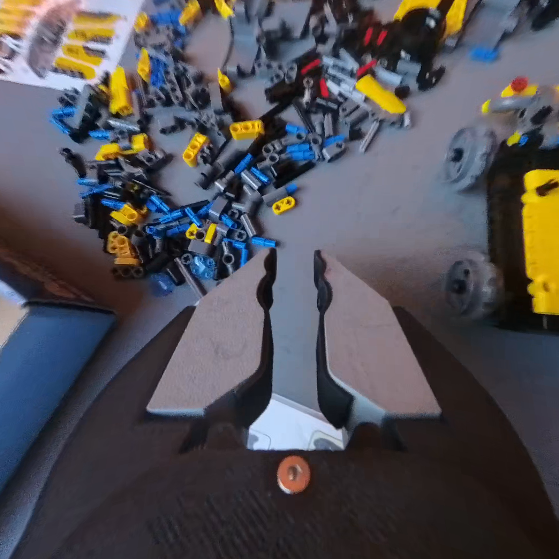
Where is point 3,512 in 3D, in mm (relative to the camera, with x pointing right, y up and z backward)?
(-157, -133, -172)

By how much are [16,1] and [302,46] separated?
0.254 metres

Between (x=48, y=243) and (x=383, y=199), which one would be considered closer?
(x=383, y=199)

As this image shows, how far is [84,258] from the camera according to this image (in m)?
0.199

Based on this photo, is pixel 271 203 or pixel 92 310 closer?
pixel 92 310

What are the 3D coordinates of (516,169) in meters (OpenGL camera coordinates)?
(0.134, 0.062, -0.150)

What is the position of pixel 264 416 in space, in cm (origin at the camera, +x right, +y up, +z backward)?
(-0.8, -8.0, -16.5)

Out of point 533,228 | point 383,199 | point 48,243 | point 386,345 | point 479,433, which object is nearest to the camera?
point 479,433

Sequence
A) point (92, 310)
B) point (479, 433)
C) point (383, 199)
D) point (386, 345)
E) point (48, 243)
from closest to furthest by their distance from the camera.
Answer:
1. point (479, 433)
2. point (386, 345)
3. point (92, 310)
4. point (383, 199)
5. point (48, 243)

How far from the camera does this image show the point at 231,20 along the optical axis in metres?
0.212

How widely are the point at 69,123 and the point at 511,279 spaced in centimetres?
31.4

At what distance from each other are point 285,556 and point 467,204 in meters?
0.203

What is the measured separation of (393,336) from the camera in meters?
0.081

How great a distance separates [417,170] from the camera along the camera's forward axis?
0.604ft

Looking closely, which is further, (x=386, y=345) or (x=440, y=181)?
(x=440, y=181)

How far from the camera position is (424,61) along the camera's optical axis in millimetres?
195

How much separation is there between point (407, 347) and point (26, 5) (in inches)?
15.54

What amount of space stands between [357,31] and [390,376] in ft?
0.811

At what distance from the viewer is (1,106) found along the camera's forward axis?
0.233 meters

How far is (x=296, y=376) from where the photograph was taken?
168 millimetres

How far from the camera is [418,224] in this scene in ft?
0.580

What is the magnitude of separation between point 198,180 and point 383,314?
0.156 meters

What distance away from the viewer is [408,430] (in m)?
0.059
